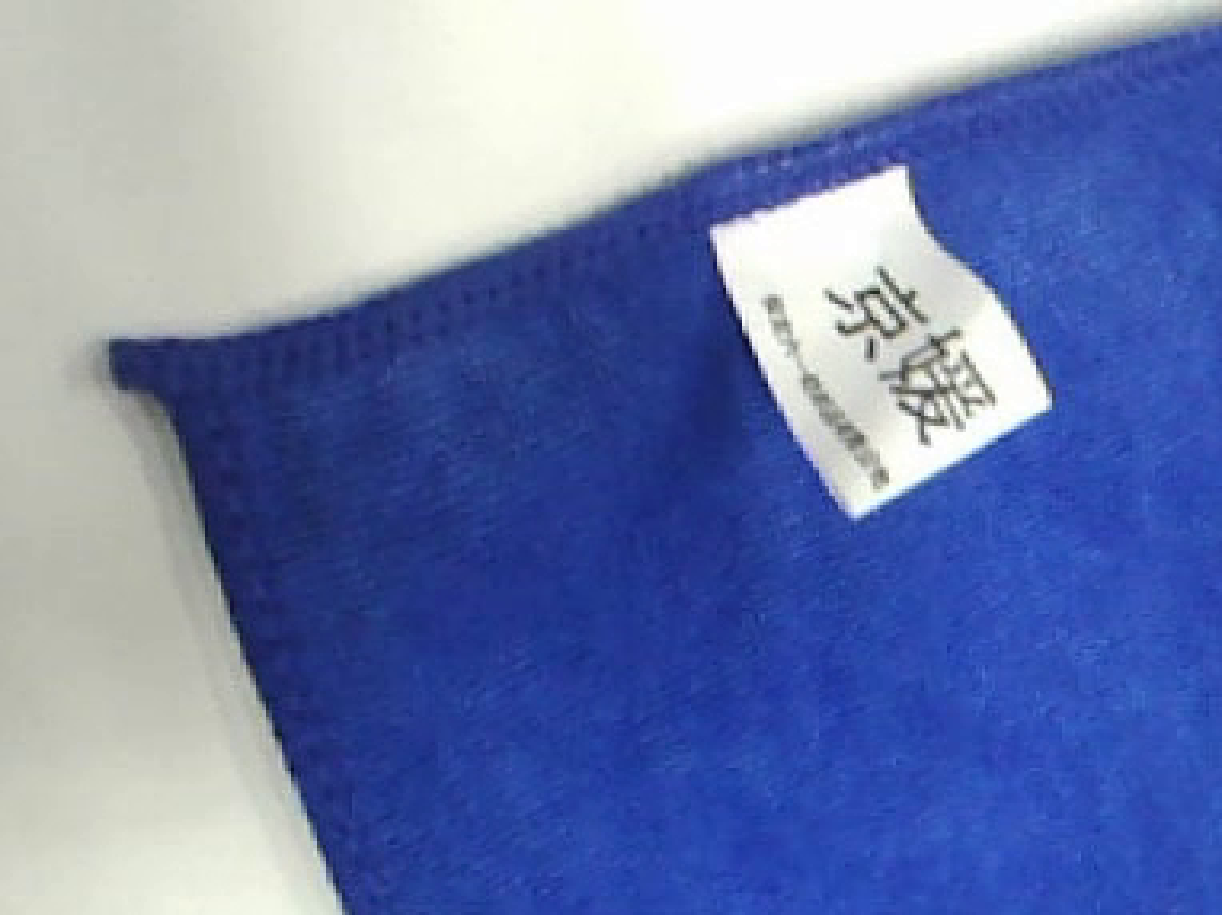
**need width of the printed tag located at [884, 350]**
2.5 cm

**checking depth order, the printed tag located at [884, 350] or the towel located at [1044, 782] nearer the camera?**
the printed tag

